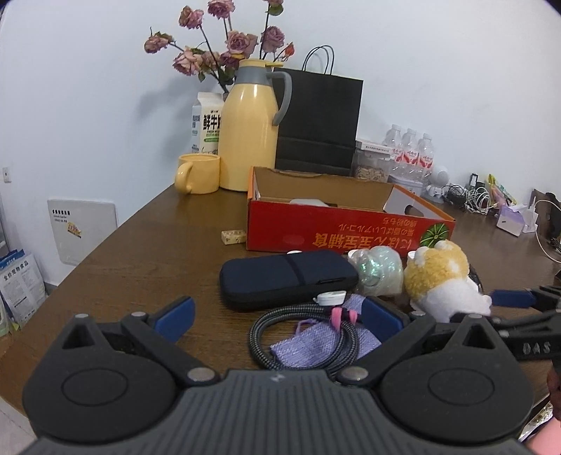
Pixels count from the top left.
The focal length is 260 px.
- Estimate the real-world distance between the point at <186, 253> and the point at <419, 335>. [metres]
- Roughly 0.300 metres
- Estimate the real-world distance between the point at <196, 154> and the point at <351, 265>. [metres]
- Roughly 0.474 metres
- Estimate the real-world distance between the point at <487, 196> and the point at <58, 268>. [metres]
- Roughly 1.982 metres
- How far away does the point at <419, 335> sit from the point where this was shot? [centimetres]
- Roughly 7.6 centimetres
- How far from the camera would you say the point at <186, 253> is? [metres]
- Roughly 0.325 metres
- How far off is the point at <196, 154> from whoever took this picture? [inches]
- Roughly 23.2 inches
